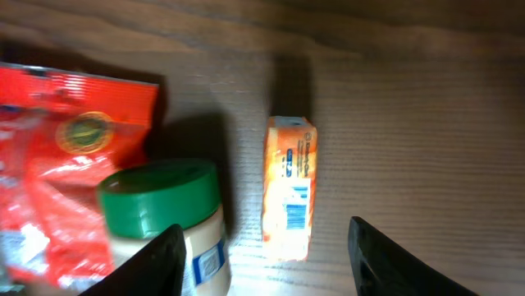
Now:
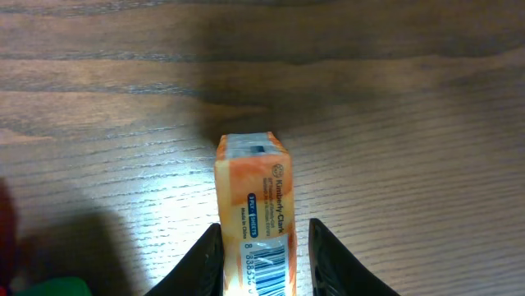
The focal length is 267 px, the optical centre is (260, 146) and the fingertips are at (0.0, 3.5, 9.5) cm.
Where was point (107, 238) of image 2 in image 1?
[223, 135]
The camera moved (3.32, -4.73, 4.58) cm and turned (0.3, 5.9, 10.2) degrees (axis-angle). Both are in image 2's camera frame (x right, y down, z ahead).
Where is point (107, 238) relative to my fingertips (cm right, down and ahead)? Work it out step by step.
In image 1: (223, 135)
Lens distortion: small
Without the rotation = (223, 135) rotated by (-0.3, -5.9, -10.2) degrees = (193, 146)
Shift in y = 146 - 238 = -92 px
Pixels from centre = 146 - 146 = 0 px
Depth = (focal length × move down - pixels from centre × move ahead) / shift = (267 × (-4.73) - 0 × 4.58) / (-92) = (-1262.91 - 0) / (-92) = -1262.91 / (-92) = 13.7 cm
Right of the camera = (x - centre x) × depth / focal length = (107 - 260) × 13.7 / 267 = -7.9 cm
Down from the camera = (y - centre y) × depth / focal length = (238 - 146) × 13.7 / 267 = 4.7 cm
Offset = (right, down, depth) - fingertips = (-7.9, 4.7, 13.7) - (0.0, 3.5, 9.5) = (-7.9, 1.2, 4.2) cm
Between the fingers? no
